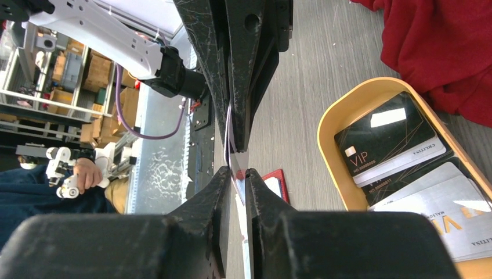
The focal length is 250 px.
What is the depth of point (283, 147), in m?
0.374
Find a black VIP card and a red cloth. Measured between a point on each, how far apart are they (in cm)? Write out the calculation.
Black VIP card: pixel (393, 128), depth ≈ 24.4 cm
Red cloth: pixel (438, 30), depth ≈ 22.9 cm
Offset in the image plane ≈ 9.5 cm
Depth offset = 24.4 - 22.9 = 1.5 cm
Straight-line distance = √(offset in the image plane² + depth offset²) = √(9.5² + 1.5²) = 9.6 cm
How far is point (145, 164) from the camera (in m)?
0.829
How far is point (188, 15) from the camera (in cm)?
12.9
